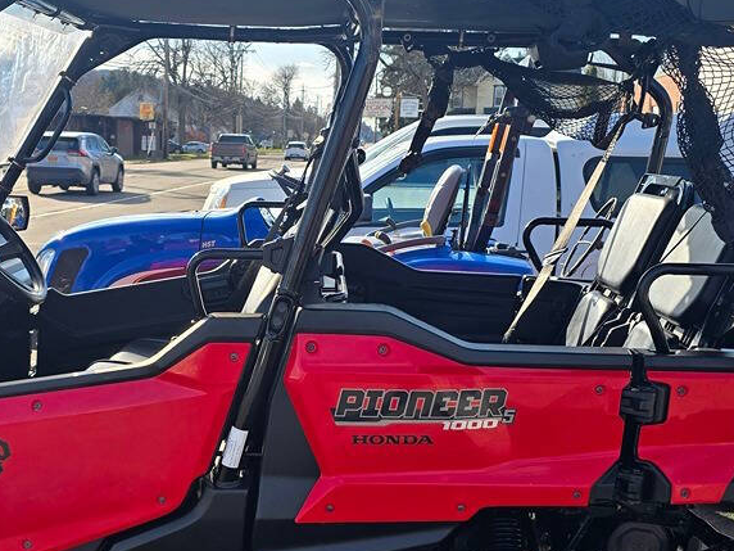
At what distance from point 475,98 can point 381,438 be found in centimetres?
662

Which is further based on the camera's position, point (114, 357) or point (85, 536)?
point (114, 357)

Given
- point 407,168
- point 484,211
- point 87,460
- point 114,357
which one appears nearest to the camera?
point 87,460

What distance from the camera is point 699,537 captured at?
10.9 ft

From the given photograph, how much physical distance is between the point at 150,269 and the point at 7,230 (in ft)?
8.20

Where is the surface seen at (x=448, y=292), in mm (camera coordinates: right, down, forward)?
(340, 79, 4485)

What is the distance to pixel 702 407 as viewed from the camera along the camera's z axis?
2863 mm

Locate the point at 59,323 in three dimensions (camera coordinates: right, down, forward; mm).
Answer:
(-1206, 184, 3824)

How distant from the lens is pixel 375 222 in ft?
24.0

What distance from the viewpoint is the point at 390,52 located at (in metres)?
4.08

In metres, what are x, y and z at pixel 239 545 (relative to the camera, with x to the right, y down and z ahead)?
(-0.35, 0.74, 2.70)

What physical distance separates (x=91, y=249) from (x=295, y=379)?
13.1ft

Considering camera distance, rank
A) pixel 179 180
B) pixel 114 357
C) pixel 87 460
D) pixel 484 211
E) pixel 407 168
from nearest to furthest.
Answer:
pixel 87 460 < pixel 114 357 < pixel 407 168 < pixel 484 211 < pixel 179 180

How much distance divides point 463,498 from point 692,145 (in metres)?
1.22

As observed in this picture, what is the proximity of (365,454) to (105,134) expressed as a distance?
53.3m

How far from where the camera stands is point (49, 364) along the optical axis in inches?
147

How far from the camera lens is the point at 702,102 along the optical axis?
3.11 meters

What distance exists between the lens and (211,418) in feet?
8.71

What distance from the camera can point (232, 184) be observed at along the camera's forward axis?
28.4ft

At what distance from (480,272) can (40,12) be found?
2.19 meters

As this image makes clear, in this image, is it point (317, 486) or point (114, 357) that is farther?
point (114, 357)

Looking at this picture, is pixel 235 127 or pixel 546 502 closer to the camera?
pixel 546 502

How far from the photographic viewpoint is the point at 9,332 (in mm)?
3621
